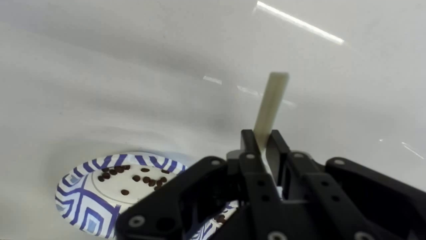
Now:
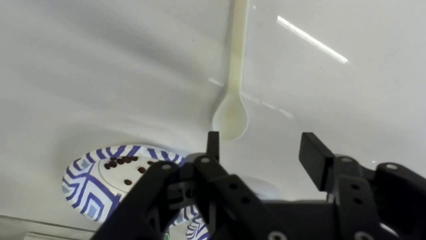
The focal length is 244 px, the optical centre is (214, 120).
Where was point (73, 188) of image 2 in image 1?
[68, 205]
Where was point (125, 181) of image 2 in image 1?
[122, 191]
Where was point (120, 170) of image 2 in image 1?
[115, 181]
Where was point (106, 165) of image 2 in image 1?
[99, 177]
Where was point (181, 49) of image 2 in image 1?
[159, 47]
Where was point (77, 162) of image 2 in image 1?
[66, 178]
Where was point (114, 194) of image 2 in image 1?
[113, 206]
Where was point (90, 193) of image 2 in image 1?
[87, 208]
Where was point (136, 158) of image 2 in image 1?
[128, 166]
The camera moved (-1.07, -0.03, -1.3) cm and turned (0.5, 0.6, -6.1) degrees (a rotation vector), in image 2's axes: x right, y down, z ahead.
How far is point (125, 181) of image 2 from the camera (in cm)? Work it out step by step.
In image 1: (122, 191)
Lens distortion: small
Without the rotation = (122, 191) rotated by (-0.5, -0.6, 6.1) degrees = (112, 183)
Shift in x = 112 - 125 = -13 px
Pixels from centre = 112 - 214 = -102 px
Depth = (focal length × move right - pixels from centre × move ahead) / shift = (244 × (-1.07) - (-102) × (-1.3)) / (-13) = (-261.08 - 132.6) / (-13) = -393.68 / (-13) = 30.3 cm
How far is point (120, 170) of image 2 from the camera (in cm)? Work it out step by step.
In image 1: (115, 181)
Lens distortion: small
Without the rotation = (115, 181) rotated by (-0.5, -0.6, 6.1) degrees = (106, 172)
Shift in x = 106 - 120 = -14 px
Pixels from centre = 106 - 214 = -108 px
Depth = (focal length × move right - pixels from centre × move ahead) / shift = (244 × (-1.07) - (-108) × (-1.3)) / (-14) = (-261.08 - 140.4) / (-14) = -401.48 / (-14) = 28.7 cm
